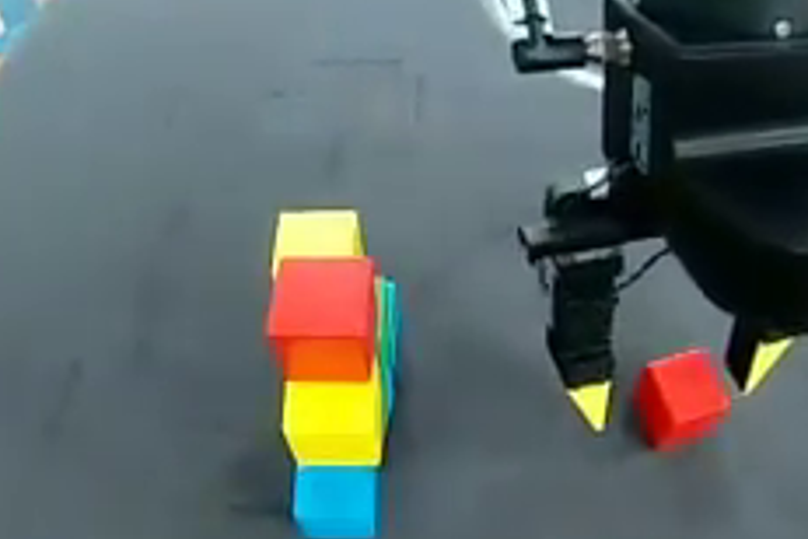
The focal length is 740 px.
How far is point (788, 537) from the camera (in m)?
0.277
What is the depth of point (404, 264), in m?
0.378
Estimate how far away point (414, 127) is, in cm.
43.2
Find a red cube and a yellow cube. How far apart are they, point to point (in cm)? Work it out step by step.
Red cube: pixel (323, 327), depth ≈ 22.2 cm
Yellow cube: pixel (330, 418), depth ≈ 23.7 cm
Offset across the image ≈ 3.0 cm
Depth offset = 23.7 − 22.2 = 1.5 cm
Distance = √(offset across the image² + depth offset²) = √(3.0² + 1.5²) = 3.4 cm
